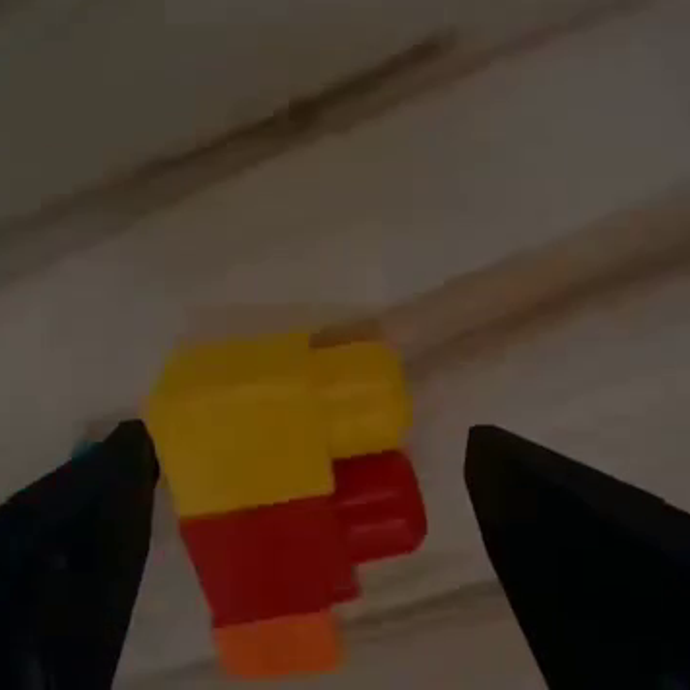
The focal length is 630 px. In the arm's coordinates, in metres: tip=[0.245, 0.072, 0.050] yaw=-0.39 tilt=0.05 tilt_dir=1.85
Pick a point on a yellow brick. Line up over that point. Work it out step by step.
Yellow brick: at (359, 376)
Spot straight below the gripper: (315, 417)
Offset right in the picture ≈ 0.009 m
Offset up in the picture ≈ 0.005 m
Picture right, in the arm's axes = (cos(yaw), sin(yaw)) = (cos(-0.39), sin(-0.39)) = (0.925, -0.380)
Picture up, in the arm's axes = (-sin(yaw), cos(yaw)) = (0.380, 0.925)
Move = offset right × picture right + offset up × picture up = 0.009 × (0.925, -0.380) + 0.005 × (0.380, 0.925) = (0.010, 0.001) m
Goal = tip + move = (0.245, 0.072) + (0.010, 0.001) = (0.255, 0.073) m
Distance to move = √(0.010² + 0.001²) = 0.010 m
Already lined up (within 0.02 m)? 0.010 < 0.02, so yes
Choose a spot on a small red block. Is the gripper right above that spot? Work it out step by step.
Small red block: at (268, 553)
Spot straight below the gripper: (315, 417)
Offset right in the picture ≈ -0.010 m
Offset up in the picture ≈ -0.033 m
Picture right, in the arm's axes = (cos(yaw), sin(yaw)) = (cos(-0.39), sin(-0.39)) = (0.925, -0.380)
Picture up, in the arm's axes = (-sin(yaw), cos(yaw)) = (0.380, 0.925)
Move = offset right × picture right + offset up × picture up = -0.010 × (0.925, -0.380) + (-0.033) × (0.380, 0.925) = (-0.022, -0.027) m
Goal = tip + move = (0.245, 0.072) + (-0.022, -0.027) = (0.223, 0.045) m
Distance to move = √((-0.022)² + (-0.027)²) = 0.035 m
Lined up (within 0.02 m)? 0.035 ≥ 0.02, so no
